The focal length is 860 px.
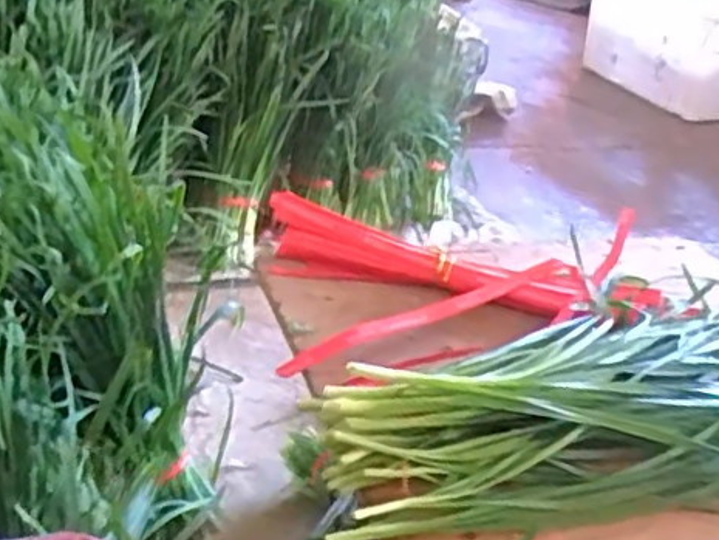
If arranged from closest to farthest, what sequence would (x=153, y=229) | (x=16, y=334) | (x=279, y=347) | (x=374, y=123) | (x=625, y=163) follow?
1. (x=16, y=334)
2. (x=153, y=229)
3. (x=279, y=347)
4. (x=374, y=123)
5. (x=625, y=163)

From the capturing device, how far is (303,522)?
1.084 meters

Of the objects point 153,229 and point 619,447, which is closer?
point 619,447

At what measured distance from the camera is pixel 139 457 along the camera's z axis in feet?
2.899

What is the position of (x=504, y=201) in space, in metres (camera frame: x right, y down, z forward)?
(0.358, -0.168, 2.100)

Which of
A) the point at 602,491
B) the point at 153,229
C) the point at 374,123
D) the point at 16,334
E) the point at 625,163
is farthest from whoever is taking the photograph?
the point at 625,163

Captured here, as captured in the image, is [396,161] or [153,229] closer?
[153,229]

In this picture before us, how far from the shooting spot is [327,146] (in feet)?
5.438

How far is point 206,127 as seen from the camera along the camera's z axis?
1.533 metres

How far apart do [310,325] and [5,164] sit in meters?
0.361

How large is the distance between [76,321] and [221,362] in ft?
1.761

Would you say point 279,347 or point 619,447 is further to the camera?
point 279,347

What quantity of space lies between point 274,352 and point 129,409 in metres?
0.550

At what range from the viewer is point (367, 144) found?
168.5 centimetres

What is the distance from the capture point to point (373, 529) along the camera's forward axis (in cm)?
50.8

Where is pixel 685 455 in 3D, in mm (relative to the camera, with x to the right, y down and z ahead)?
(226, 129, 574)

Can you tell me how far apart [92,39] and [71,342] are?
779mm

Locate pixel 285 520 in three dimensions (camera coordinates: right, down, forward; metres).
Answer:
(-0.093, 0.315, 1.089)

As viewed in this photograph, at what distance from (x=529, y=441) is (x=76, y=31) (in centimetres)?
118.1

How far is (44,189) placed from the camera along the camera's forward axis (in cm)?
84.5

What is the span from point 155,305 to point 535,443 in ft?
1.579

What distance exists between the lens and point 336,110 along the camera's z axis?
1.598 m

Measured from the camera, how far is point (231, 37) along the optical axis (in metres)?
1.538
